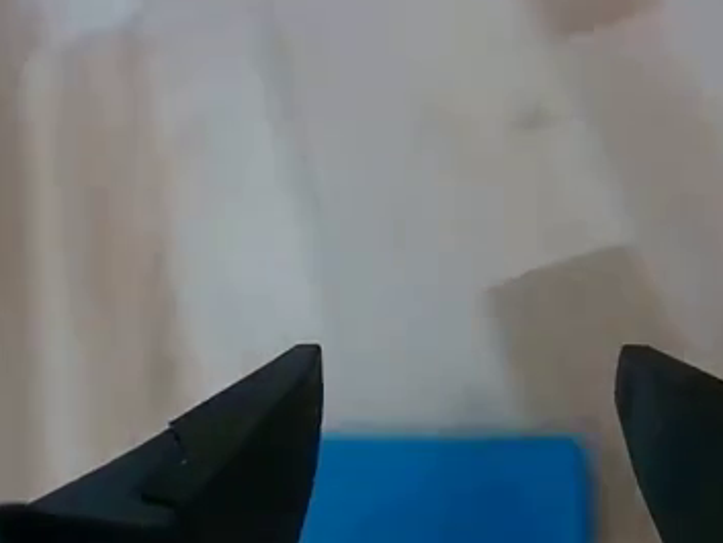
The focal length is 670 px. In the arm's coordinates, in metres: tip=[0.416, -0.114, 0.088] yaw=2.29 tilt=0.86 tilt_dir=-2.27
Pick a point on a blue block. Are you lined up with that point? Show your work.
Blue block: pixel (447, 498)
Going straight down, the gripper lands at: (496, 459)
Error right in the image ≈ -0.013 m
Error up in the image ≈ -0.009 m
Image right, in the arm's axes = (cos(yaw), sin(yaw)) = (cos(2.29), sin(2.29)) = (-0.659, 0.752)
Image up, in the arm's axes = (-sin(yaw), cos(yaw)) = (-0.752, -0.659)
Move = error right · image right + error up · image up = -0.013 · (-0.659, 0.752) + (-0.009) · (-0.752, -0.659) = (0.015, -0.004) m
New position = tip + move = (0.416, -0.114) + (0.015, -0.004) = (0.431, -0.118) m
Distance to move = √(0.015² + (-0.004)²) = 0.016 m
Lined up (within 0.02 m)? 0.016 < 0.02, so yes
